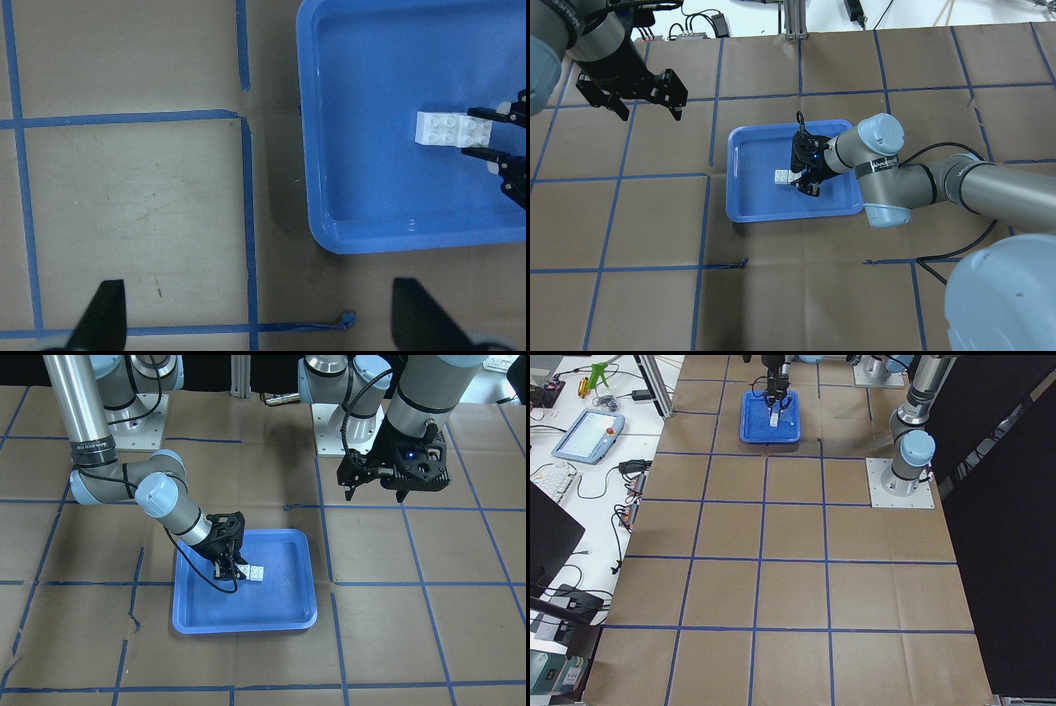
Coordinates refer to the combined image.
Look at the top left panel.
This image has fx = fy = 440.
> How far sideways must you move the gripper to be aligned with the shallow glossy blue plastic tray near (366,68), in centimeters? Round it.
13 cm right, more or less.
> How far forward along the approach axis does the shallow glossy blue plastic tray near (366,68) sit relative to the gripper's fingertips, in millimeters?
Still 295 mm.
